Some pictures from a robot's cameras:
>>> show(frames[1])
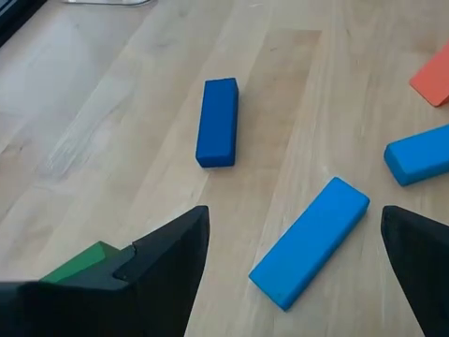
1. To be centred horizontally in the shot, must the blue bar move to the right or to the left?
Left
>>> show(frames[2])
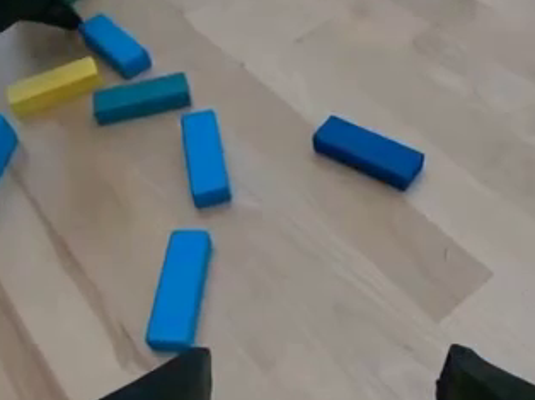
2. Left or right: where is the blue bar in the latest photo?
Left
